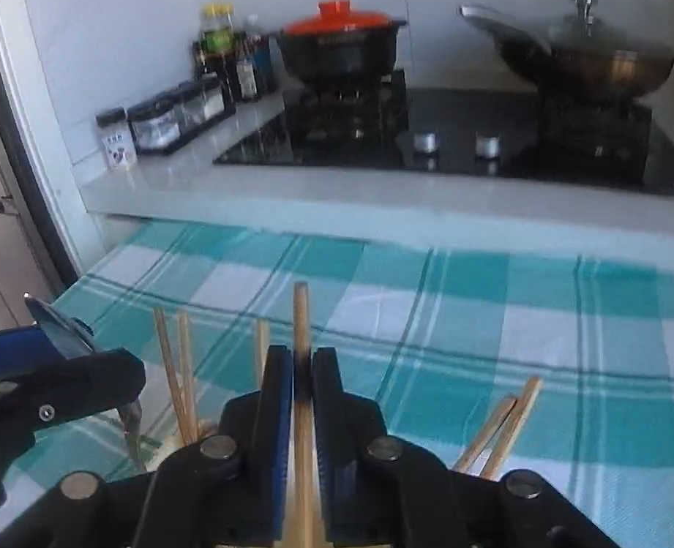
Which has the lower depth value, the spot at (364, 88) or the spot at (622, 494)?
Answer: the spot at (622, 494)
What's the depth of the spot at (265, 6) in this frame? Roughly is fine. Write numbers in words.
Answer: nine hundred fifty-three millimetres
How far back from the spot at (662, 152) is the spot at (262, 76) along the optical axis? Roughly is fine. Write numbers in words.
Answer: four hundred thirty-nine millimetres
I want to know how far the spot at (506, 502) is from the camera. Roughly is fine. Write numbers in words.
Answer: sixty-seven millimetres
